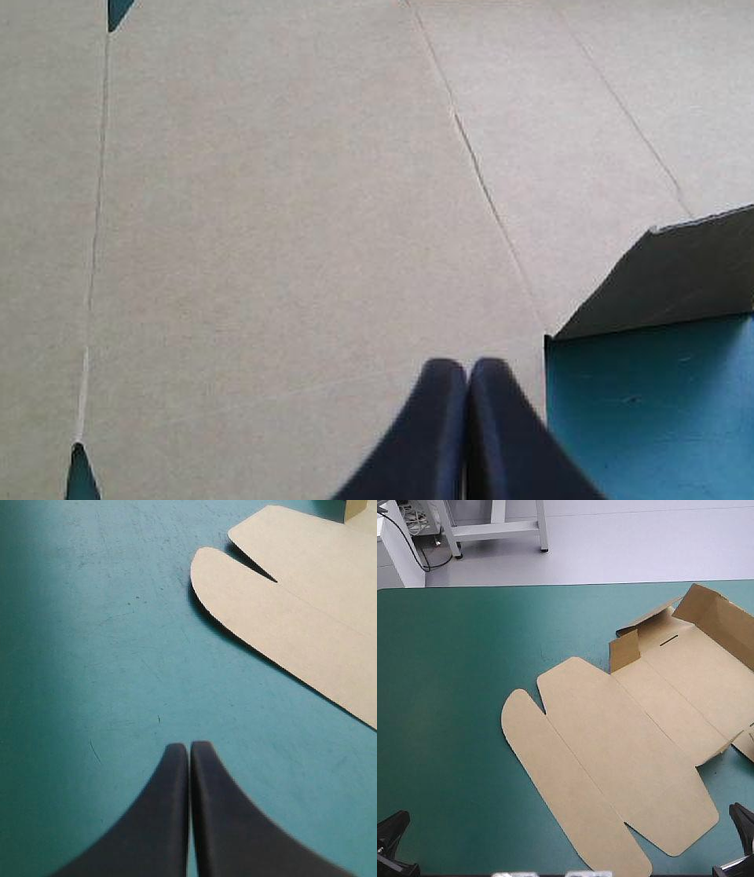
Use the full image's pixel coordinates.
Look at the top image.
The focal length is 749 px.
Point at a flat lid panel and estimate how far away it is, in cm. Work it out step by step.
Position in the image: (277, 191)
Edges: (94, 314), (467, 158)
Size in the image = sqrt((467 - 94)^2 + (314 - 158)^2) = 404 px
Physical size ≈ 19.2 cm
Distance from the camera = focal length * physical size / size in the image = 749 * 19.2 / 404 = 35.6 cm
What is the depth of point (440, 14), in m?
0.500
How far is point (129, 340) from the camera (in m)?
0.312
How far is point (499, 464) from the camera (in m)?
0.086
